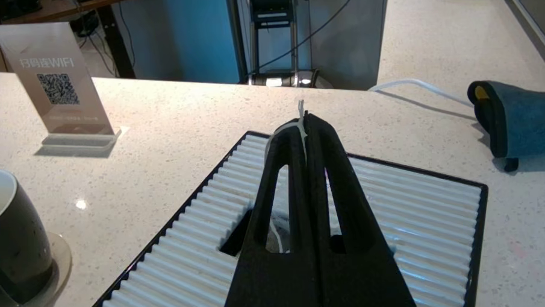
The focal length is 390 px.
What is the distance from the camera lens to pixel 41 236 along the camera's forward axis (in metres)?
0.33

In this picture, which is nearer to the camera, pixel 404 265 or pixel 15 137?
pixel 404 265

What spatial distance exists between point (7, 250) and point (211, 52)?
152.5 centimetres

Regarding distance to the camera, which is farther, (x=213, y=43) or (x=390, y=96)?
(x=213, y=43)

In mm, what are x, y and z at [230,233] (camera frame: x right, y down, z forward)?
(-20, 37, 181)

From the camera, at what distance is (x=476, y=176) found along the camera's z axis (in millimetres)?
397

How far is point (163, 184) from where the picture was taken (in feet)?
1.42

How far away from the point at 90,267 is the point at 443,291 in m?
0.32

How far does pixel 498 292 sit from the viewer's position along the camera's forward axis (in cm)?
30.1

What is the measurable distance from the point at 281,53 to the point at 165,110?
3.065 feet

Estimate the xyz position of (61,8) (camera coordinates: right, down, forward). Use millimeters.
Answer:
(-631, -433, 1147)

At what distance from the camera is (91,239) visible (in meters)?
0.38

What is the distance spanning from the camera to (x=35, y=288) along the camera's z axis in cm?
33.1

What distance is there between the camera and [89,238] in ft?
1.26

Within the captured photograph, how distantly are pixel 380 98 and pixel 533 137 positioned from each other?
188 mm

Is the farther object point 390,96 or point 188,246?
point 390,96

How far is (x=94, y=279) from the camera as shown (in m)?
0.35
